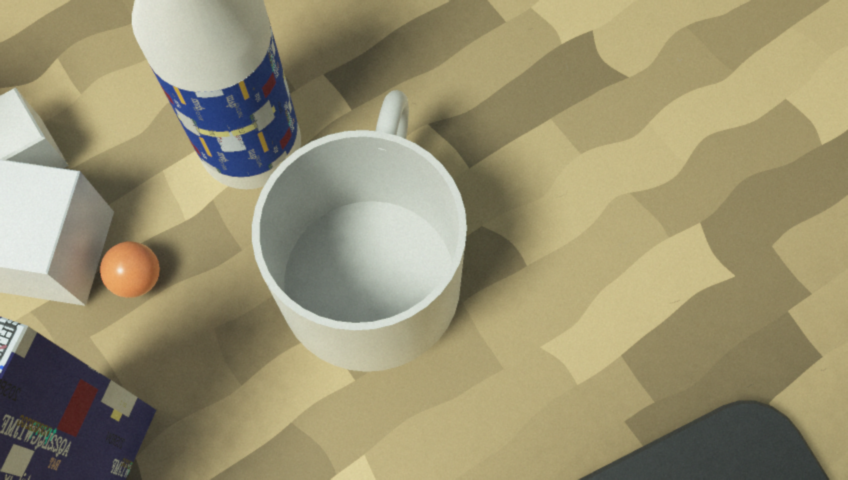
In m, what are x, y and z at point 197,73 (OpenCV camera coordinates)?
(-0.091, -0.067, 0.371)

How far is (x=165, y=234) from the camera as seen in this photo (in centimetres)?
47.0

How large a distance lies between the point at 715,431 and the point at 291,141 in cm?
24.7

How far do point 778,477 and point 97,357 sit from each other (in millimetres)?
324

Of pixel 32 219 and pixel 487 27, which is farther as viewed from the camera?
pixel 487 27

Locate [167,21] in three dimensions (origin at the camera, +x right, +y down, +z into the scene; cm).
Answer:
(-9.8, -8.4, 35.3)

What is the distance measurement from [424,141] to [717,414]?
0.655 feet

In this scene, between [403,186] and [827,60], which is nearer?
[403,186]

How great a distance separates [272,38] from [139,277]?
13.2 cm

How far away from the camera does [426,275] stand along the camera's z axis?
1.501 feet

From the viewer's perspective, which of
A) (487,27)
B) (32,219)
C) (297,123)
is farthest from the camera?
(487,27)

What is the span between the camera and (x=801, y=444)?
42.2 cm

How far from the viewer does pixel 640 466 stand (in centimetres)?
41.9

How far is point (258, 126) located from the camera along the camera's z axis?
0.425 m

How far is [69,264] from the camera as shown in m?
0.431

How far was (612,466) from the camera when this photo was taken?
0.419m

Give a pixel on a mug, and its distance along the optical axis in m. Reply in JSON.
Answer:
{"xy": [363, 244], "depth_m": 0.464}

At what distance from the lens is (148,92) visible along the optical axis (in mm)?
499
